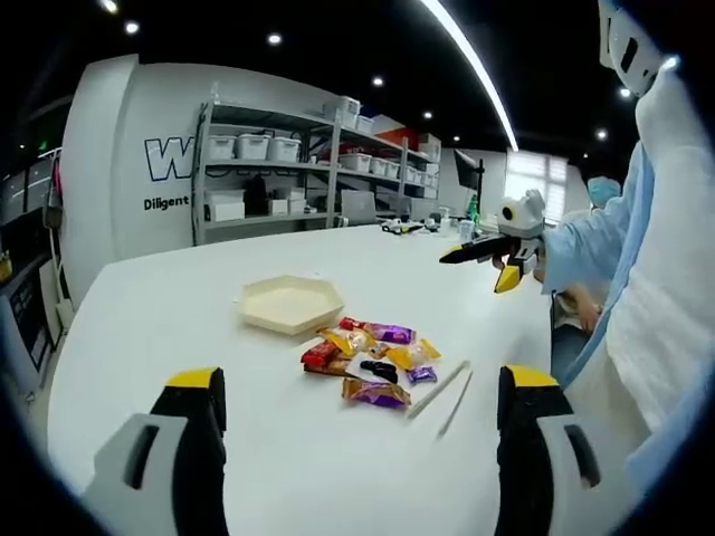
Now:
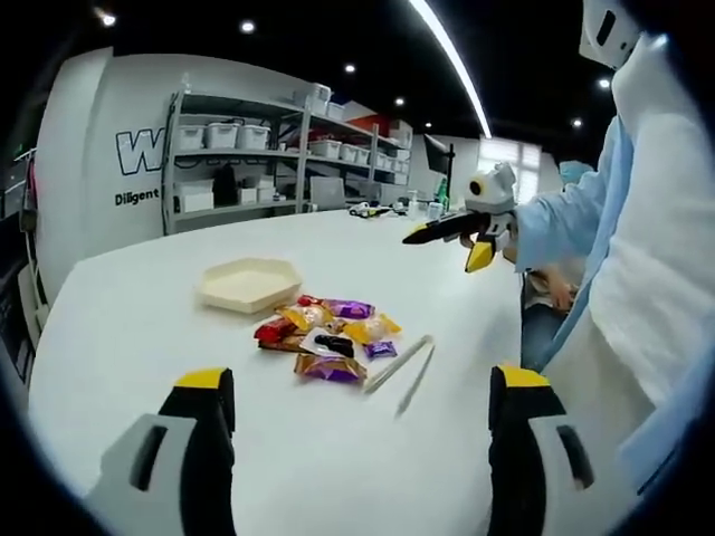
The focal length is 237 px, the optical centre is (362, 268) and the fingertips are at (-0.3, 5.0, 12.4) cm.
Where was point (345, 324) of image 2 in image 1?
[388, 349]
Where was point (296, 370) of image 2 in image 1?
[344, 395]
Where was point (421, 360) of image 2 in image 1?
[460, 385]
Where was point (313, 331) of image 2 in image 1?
[357, 355]
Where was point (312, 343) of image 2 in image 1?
[357, 368]
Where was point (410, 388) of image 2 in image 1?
[450, 414]
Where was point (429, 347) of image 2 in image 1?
[467, 373]
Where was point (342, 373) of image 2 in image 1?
[388, 399]
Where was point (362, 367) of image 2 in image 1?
[406, 393]
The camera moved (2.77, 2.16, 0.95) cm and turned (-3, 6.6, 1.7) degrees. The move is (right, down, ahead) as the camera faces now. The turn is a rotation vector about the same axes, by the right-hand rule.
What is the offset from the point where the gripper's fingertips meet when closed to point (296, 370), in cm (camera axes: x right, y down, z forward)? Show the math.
Same point in image 1: (344, 395)
Lens distortion: too large to triangulate
Depth by eye ≈ 23.9 cm
Right of the camera ≈ -7.3 cm
Down from the camera ≈ 11.4 cm
From the fingertips = (right, down, depth) - fingertips = (-7.3, 11.4, 23.9) - (-0.3, 5.0, 12.4) = (-7.0, 6.4, 11.5) cm
Would closing now pinch that exact spot? no
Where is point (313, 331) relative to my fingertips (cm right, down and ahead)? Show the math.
Same point in image 1: (357, 355)
Lens distortion: too large to triangulate
Depth by eye ≈ 31.9 cm
Right of the camera ≈ -6.8 cm
Down from the camera ≈ 8.8 cm
From the fingertips = (right, down, depth) - fingertips = (-6.8, 8.8, 31.9) - (-0.3, 5.0, 12.4) = (-6.5, 3.8, 19.5) cm
Would closing now pinch that exact spot? no
